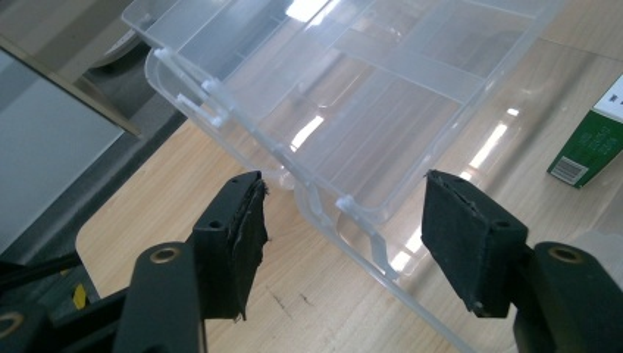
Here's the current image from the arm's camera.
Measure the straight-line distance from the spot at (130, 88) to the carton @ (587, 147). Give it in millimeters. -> 1777
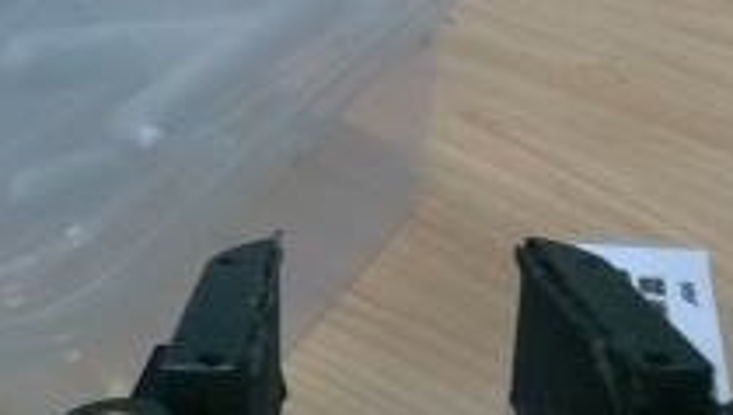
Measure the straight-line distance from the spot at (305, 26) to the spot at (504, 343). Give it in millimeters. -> 129
